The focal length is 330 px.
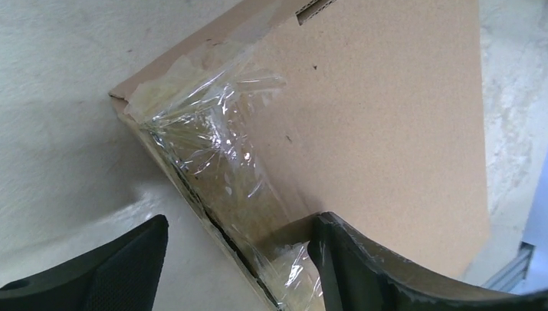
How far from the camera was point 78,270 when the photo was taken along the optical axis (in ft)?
0.259

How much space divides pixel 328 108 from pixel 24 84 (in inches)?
4.65

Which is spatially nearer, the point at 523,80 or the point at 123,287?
the point at 123,287

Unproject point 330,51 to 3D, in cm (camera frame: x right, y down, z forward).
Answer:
(2.2, -4.0, 12.9)

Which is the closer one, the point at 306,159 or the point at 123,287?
the point at 123,287

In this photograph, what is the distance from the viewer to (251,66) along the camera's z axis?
0.368ft

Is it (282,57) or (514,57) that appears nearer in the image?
(282,57)

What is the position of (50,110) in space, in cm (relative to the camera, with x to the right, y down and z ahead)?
(-9.0, -1.8, 12.8)

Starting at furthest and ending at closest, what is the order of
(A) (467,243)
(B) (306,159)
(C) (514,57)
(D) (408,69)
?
(C) (514,57) > (A) (467,243) > (D) (408,69) > (B) (306,159)

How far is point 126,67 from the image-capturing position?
0.465 ft

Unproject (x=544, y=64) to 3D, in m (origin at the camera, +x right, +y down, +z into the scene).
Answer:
(0.360, -0.120, 0.450)

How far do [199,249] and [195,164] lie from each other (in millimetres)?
95

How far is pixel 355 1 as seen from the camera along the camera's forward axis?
0.130 m

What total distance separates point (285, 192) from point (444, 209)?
0.135m

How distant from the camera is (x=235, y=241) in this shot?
12.5 centimetres

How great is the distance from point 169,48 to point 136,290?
104mm

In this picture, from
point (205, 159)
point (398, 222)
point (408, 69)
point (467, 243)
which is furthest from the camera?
point (467, 243)

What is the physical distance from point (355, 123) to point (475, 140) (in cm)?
12.0

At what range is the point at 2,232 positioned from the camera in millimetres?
127

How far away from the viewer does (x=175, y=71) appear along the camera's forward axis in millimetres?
108

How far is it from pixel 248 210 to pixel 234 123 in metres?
0.034

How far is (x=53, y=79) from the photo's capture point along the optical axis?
0.414ft

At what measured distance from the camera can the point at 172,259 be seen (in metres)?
0.178
